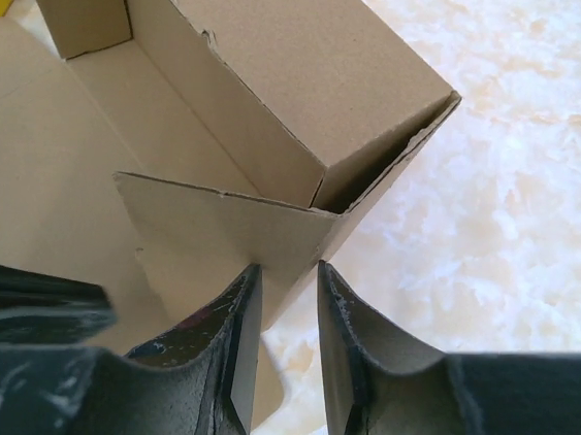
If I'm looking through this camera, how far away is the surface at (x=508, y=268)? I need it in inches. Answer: 11.7 in
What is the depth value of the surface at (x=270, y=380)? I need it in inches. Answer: 10.4 in
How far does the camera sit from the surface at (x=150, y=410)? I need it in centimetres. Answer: 4.3 cm
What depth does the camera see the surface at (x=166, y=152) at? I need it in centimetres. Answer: 31.3 cm
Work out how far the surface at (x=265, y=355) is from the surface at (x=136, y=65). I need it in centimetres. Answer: 25.4 cm
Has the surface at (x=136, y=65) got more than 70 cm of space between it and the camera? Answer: No
